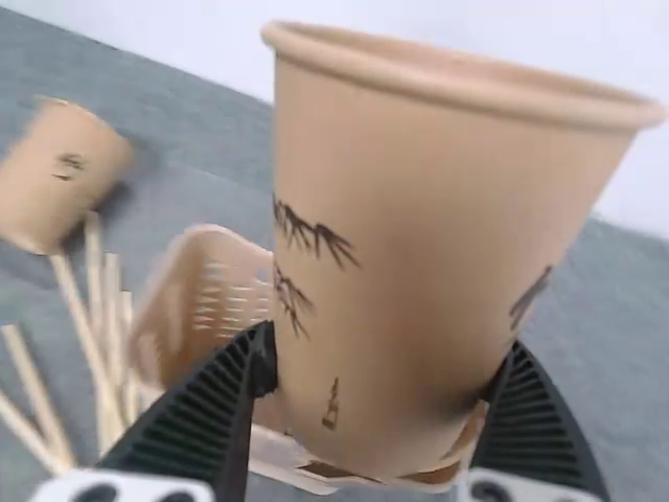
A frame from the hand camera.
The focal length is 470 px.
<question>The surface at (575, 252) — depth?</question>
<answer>47.5 cm.</answer>
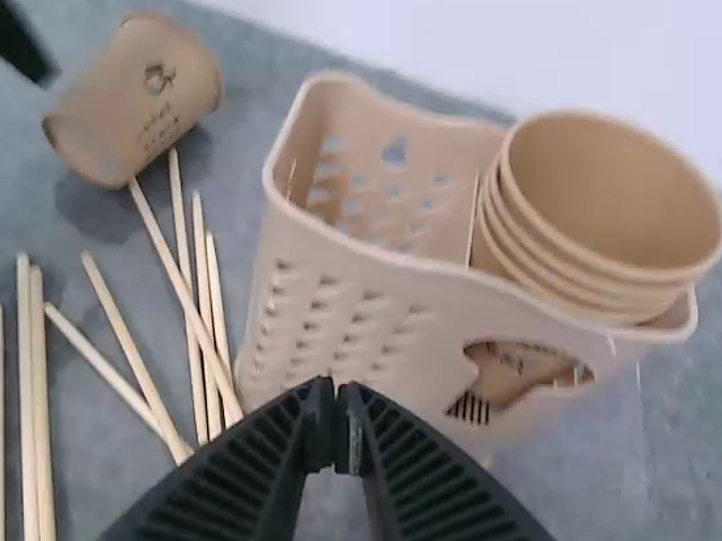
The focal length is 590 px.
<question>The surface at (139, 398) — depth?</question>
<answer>28.2 cm.</answer>
